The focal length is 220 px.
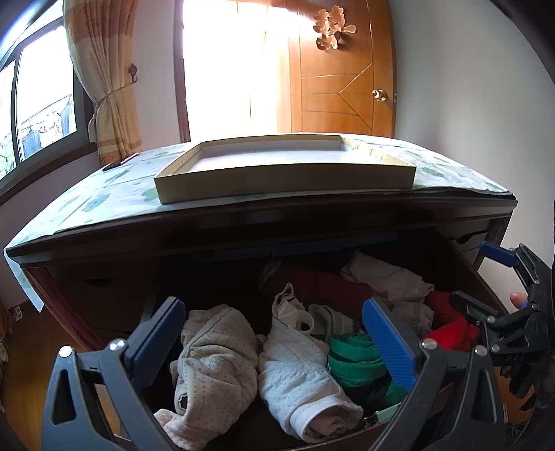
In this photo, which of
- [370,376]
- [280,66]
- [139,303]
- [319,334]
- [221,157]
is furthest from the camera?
[280,66]

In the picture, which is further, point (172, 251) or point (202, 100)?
point (202, 100)

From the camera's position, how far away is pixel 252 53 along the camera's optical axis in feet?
5.35

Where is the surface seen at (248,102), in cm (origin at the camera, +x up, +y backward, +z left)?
(128.9, -196.9, 29.0)

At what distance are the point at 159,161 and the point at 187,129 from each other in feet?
2.24

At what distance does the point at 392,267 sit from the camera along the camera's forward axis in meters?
0.24

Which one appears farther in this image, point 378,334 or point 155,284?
point 155,284

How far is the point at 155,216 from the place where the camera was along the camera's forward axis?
0.16 m

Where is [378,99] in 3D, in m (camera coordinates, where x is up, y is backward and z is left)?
(0.538, -0.724, -0.425)

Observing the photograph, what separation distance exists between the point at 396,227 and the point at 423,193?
0.178ft

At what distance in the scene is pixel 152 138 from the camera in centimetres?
82.9

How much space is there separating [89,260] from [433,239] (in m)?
0.43

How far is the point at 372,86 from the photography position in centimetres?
71.9

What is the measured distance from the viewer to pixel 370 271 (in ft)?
0.77

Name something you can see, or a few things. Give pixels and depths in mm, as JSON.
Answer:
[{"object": "cream dotted roll", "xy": [212, 356], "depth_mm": 122}, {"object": "white dotted roll", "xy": [300, 377], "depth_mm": 109}, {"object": "green roll", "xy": [353, 359], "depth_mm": 125}]

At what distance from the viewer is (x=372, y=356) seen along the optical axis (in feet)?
0.40

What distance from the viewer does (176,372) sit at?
0.11 m

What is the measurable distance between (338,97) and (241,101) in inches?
55.42
